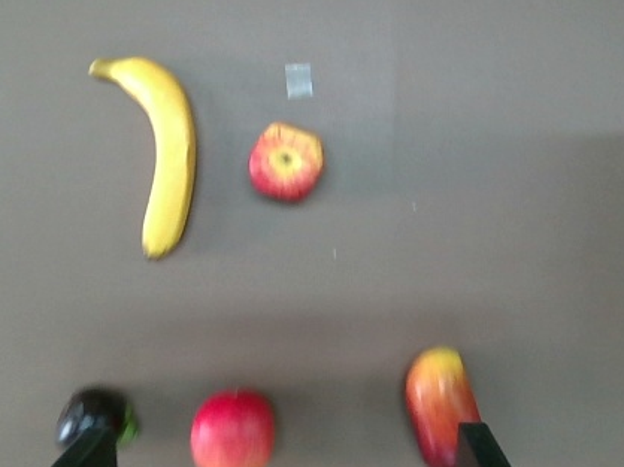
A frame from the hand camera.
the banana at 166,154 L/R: left
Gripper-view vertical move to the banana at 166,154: up
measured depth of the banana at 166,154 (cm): 52.0
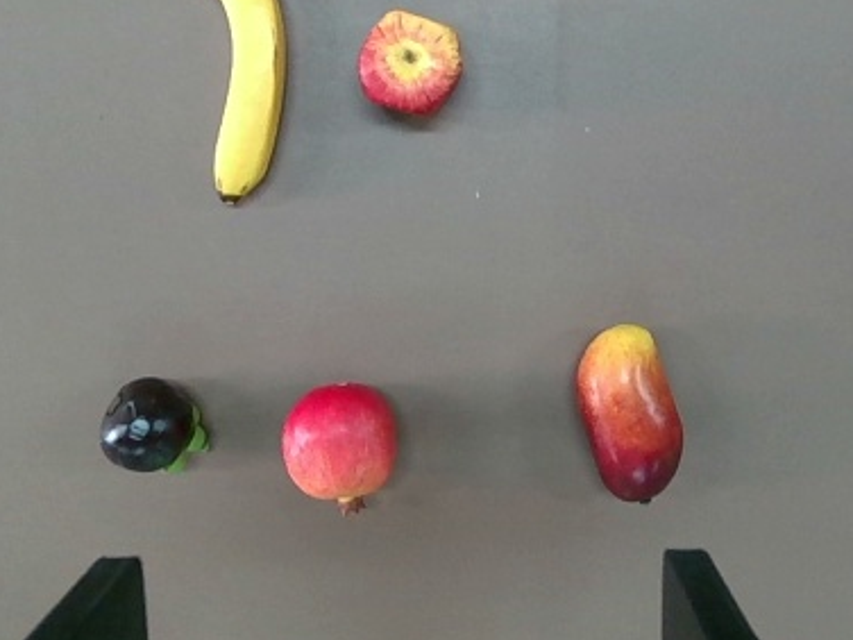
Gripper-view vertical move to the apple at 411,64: up
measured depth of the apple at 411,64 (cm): 55.1
